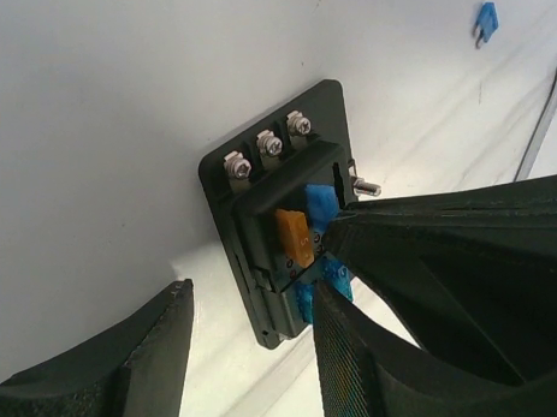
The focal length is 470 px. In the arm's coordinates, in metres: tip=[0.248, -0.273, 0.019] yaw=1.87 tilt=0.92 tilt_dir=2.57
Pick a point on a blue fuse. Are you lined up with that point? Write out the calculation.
Blue fuse: at (321, 196)
Where the gripper would land if it went straight down: (204, 272)
Gap right in the picture ≈ 0.029 m
Gap up in the picture ≈ 0.027 m
Picture right, in the arm's axes = (cos(yaw), sin(yaw)) = (cos(1.87), sin(1.87)) = (-0.295, 0.956)
Picture up, in the arm's axes = (-sin(yaw), cos(yaw)) = (-0.956, -0.295)
Move = gap right × picture right + gap up × picture up = 0.029 × (-0.295, 0.956) + 0.027 × (-0.956, -0.295) = (-0.034, 0.020) m
New position = tip + move = (0.248, -0.273) + (-0.034, 0.020) = (0.214, -0.253) m
Distance to move = √((-0.034)² + 0.020²) = 0.039 m
Lined up (within 0.02 m)? 0.039 ≥ 0.02, so no
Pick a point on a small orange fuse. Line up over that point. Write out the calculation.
Small orange fuse: at (292, 221)
Where the gripper would land if it went straight down: (204, 272)
Gap right in the picture ≈ 0.014 m
Gap up in the picture ≈ 0.022 m
Picture right, in the arm's axes = (cos(yaw), sin(yaw)) = (cos(1.87), sin(1.87)) = (-0.295, 0.956)
Picture up, in the arm's axes = (-sin(yaw), cos(yaw)) = (-0.956, -0.295)
Move = gap right × picture right + gap up × picture up = 0.014 × (-0.295, 0.956) + 0.022 × (-0.956, -0.295) = (-0.025, 0.007) m
New position = tip + move = (0.248, -0.273) + (-0.025, 0.007) = (0.223, -0.266) m
Distance to move = √((-0.025)² + 0.007²) = 0.026 m
Lined up before the move (within 0.02 m)? 0.026 ≥ 0.02, so no
